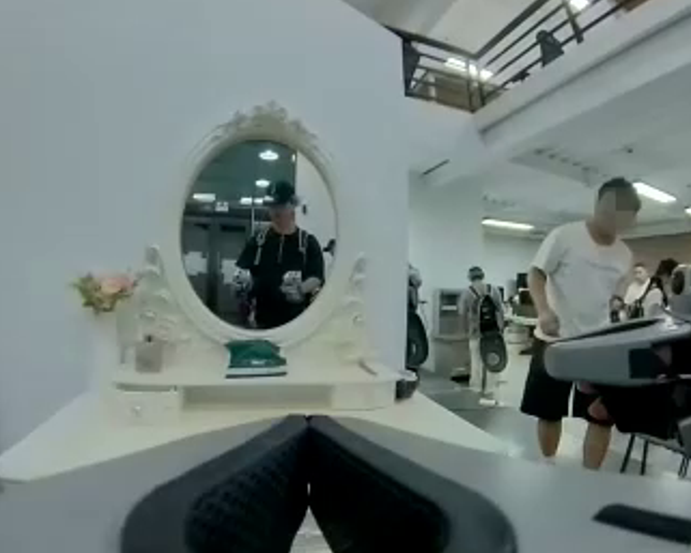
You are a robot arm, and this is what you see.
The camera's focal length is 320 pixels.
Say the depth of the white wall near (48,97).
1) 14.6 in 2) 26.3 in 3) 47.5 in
2
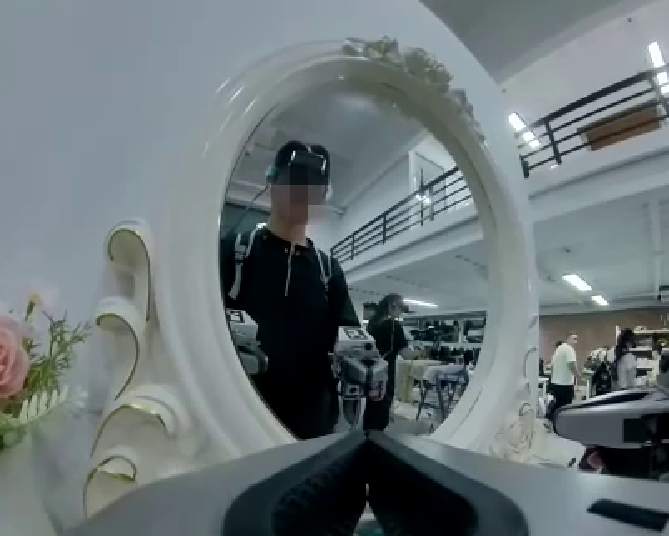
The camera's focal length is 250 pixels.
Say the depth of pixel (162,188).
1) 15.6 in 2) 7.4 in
2
